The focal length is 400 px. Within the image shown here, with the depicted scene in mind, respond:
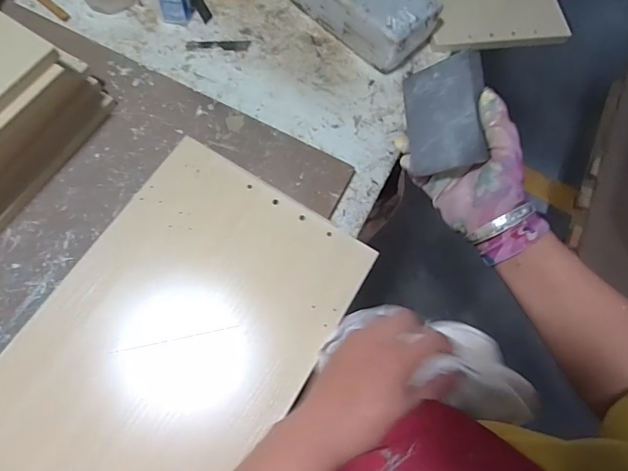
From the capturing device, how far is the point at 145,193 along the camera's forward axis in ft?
1.340

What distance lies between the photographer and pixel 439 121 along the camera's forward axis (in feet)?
1.247

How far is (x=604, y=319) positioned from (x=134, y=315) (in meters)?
0.390

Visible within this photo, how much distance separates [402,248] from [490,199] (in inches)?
42.59

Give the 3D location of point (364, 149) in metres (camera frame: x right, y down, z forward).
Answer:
(0.064, -0.113, 0.525)

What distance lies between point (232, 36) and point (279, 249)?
35.9cm

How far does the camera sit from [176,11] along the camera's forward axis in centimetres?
53.7

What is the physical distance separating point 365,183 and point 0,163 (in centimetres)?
42.3

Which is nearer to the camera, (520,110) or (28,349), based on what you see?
(28,349)

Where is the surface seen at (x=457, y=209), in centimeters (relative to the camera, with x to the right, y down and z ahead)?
(13.6, -2.6, 39.4)

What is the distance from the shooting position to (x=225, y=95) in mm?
531

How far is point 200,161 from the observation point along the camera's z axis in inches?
16.76

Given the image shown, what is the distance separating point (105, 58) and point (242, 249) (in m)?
0.355

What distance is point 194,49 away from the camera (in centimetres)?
55.2

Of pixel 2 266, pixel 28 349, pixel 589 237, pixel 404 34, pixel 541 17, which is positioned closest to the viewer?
pixel 28 349

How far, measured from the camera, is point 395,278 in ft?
4.795

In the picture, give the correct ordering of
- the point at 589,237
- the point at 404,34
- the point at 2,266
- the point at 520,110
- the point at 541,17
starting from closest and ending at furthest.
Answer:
the point at 2,266
the point at 404,34
the point at 541,17
the point at 589,237
the point at 520,110

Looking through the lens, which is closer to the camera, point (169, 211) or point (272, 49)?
point (169, 211)

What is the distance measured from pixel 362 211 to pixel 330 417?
265 millimetres

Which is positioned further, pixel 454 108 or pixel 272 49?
pixel 272 49

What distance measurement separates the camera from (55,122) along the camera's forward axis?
0.447 meters

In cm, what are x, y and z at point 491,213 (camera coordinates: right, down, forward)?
(15.6, -2.0, 36.7)

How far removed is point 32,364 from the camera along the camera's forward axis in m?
0.336
